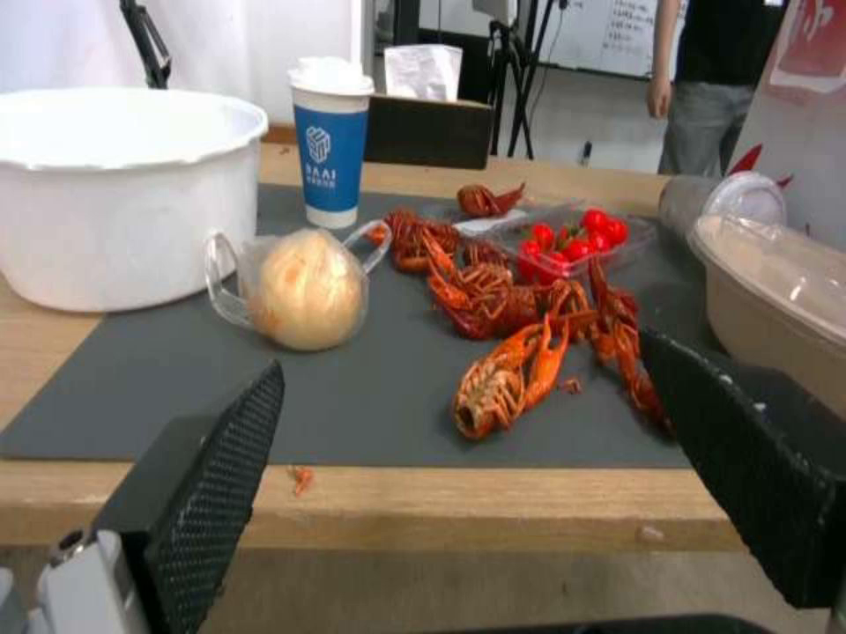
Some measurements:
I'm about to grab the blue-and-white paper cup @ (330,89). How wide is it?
6.7 centimeters
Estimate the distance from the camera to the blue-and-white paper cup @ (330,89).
40.4 centimeters
